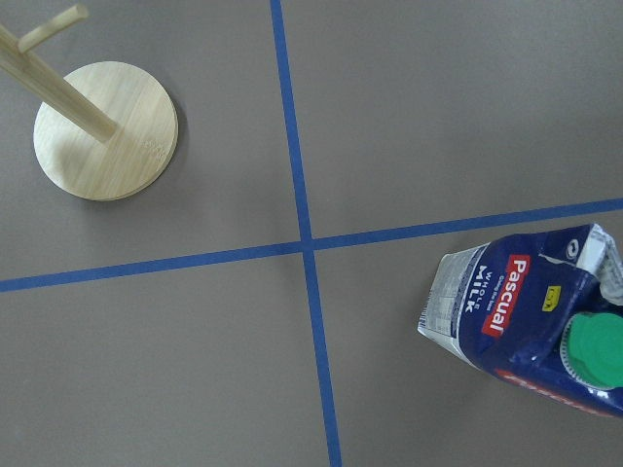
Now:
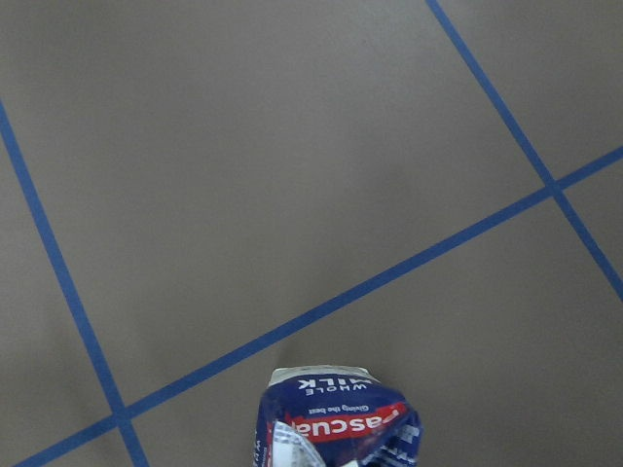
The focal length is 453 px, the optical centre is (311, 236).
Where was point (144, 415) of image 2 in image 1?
[326, 251]
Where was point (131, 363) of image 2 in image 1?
[327, 206]
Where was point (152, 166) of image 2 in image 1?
[390, 45]
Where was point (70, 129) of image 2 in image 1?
out of view
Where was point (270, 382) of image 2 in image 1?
[440, 262]
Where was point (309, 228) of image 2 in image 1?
[513, 144]
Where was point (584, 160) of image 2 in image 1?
out of view
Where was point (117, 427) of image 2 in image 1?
[301, 253]
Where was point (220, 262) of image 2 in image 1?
[426, 147]
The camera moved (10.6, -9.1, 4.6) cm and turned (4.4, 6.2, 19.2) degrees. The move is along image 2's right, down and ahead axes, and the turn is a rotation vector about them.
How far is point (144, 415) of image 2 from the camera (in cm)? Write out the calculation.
Match in image 1: (326, 251)
Lens distortion: small
Corrected for the turn = (326, 251) rotated by (-4.4, -6.2, -19.2) degrees = (288, 288)
Parallax in x = 288 - 144 = 144 px
Pixels from centre = 288 - 311 = -23 px
Depth = (focal length * move right - pixels from centre * move ahead) / parallax = (453 * 10.6 - (-23) * 4.6) / 144 = (4801.8 - (-105.8)) / 144 = 4907.6 / 144 = 34.1 cm
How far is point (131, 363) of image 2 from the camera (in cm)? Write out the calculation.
Match in image 1: (327, 206)
Lens distortion: small
Corrected for the turn = (327, 206) rotated by (-4.4, -6.2, -19.2) degrees = (274, 245)
Parallax in x = 274 - 131 = 143 px
Pixels from centre = 274 - 311 = -37 px
Depth = (focal length * move right - pixels from centre * move ahead) / parallax = (453 * 10.6 - (-37) * 4.6) / 143 = (4801.8 - (-170.2)) / 143 = 4972 / 143 = 34.8 cm
